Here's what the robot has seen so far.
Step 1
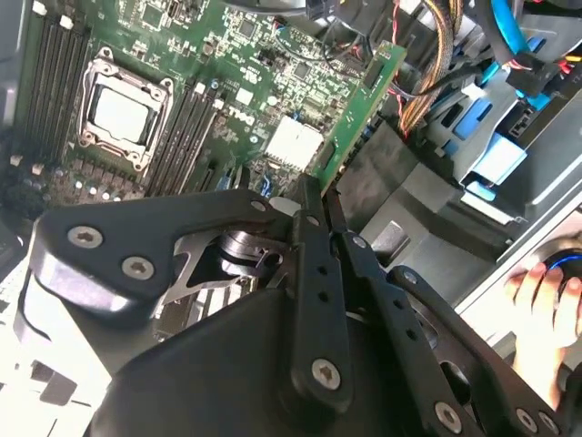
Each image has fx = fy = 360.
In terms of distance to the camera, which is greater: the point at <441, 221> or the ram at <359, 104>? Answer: Probably the point at <441, 221>.
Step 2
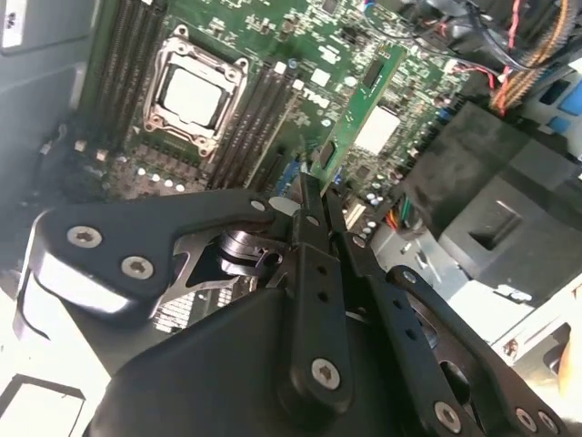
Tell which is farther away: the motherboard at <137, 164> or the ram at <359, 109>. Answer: The motherboard, it's more distant.
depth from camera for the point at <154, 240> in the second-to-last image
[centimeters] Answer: Estimated at 8.3 centimeters.
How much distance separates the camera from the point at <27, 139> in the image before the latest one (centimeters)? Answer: Somewhere near 35.3 centimeters.
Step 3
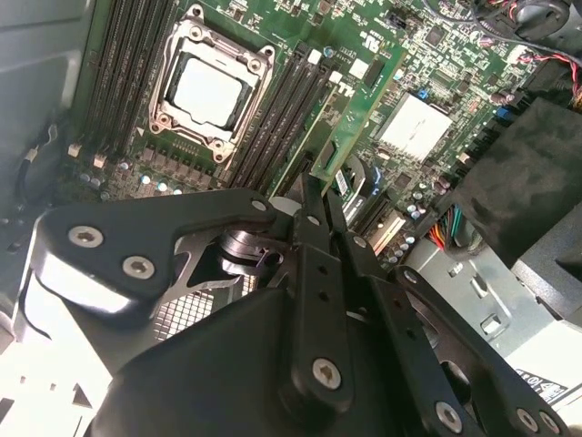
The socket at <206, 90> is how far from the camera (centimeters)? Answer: The depth is 27.1 centimeters.
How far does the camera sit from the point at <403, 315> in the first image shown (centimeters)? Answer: Maybe 9.2 centimeters.
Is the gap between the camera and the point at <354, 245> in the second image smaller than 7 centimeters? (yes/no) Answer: No
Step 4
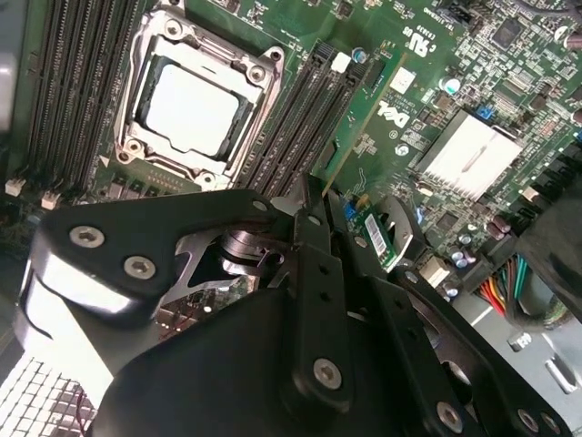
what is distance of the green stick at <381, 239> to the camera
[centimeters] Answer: Roughly 19.2 centimeters.
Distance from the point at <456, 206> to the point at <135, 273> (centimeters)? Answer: About 22.7 centimeters, straight-line.
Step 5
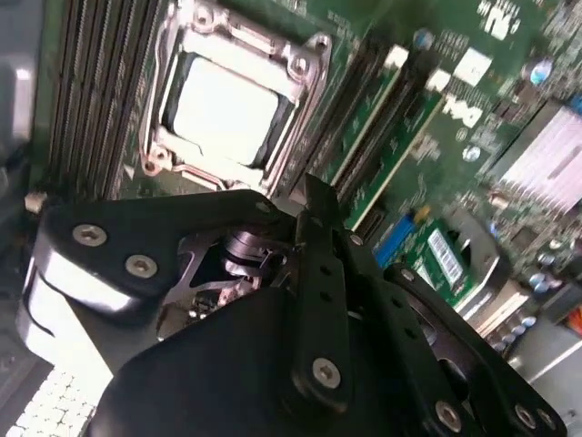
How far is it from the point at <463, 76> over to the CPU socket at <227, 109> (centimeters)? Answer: Straight line: 11.2 centimeters.
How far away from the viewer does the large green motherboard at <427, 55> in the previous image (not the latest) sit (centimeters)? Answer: 19.3 centimeters from the camera.
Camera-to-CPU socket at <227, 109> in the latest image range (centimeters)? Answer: It's 17.2 centimeters away.
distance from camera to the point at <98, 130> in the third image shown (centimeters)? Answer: Somewhere near 29.1 centimeters.
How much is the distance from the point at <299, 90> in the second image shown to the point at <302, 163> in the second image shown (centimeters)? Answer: Close to 6.7 centimeters.
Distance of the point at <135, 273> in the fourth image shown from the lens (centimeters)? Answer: That's 7.2 centimeters.
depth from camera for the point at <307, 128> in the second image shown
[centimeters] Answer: Looks like 35.1 centimeters.
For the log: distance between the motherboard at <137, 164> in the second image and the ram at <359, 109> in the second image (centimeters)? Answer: 27.7 centimeters or so.
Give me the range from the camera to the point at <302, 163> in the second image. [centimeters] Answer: I'd estimate 34.5 centimeters.
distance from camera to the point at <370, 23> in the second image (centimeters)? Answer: 30.3 centimeters or so.
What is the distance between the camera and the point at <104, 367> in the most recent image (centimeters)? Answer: Roughly 6.7 centimeters from the viewpoint.
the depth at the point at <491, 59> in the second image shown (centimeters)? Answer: Around 30.3 centimeters.
